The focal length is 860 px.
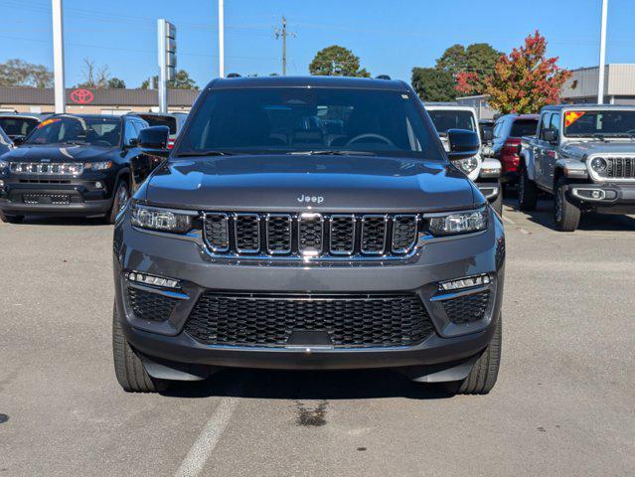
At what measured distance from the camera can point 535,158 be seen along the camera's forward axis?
1470 cm

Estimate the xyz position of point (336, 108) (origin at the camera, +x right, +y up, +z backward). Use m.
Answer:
(0.13, 0.86, -5.73)

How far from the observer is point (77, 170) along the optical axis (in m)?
12.6

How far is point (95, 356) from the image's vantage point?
5.68 meters

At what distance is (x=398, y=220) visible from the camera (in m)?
4.11

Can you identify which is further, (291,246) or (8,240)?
(8,240)

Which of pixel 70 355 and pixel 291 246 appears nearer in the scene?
pixel 291 246

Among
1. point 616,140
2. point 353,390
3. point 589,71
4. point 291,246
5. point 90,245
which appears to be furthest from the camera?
point 589,71

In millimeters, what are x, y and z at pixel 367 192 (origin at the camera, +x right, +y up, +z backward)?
(240, 223, -4160)

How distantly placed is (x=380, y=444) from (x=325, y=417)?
46 centimetres

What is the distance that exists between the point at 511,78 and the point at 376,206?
41542 mm

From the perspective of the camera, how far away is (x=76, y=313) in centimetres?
700

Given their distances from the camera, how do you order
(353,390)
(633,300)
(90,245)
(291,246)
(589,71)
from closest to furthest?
(291,246) → (353,390) → (633,300) → (90,245) → (589,71)

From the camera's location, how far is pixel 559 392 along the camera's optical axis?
4988mm

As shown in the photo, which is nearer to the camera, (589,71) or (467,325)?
(467,325)

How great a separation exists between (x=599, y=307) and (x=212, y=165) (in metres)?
4.17

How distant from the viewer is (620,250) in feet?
36.0

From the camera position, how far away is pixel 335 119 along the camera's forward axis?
5.64 meters

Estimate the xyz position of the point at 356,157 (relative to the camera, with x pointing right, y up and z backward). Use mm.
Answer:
(227, 474, -5043)

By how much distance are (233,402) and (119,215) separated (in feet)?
3.93

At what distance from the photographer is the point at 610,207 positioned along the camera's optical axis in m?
12.0

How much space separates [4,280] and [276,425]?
5035 mm

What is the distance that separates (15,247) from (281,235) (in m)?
7.56
